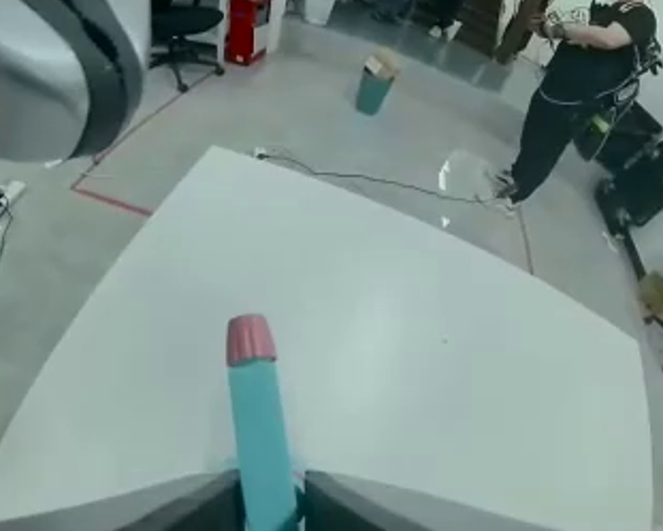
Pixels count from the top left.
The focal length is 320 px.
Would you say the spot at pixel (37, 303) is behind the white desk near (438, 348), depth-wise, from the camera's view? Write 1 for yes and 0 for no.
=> 1
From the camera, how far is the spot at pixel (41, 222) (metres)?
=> 1.116 metres
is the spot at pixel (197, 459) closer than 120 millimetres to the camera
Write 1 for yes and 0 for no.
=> 0
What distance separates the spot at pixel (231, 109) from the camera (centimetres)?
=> 197.3 centimetres
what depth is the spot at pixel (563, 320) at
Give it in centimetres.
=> 45.2 centimetres
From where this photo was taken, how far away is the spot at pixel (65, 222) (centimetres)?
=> 115.4 centimetres
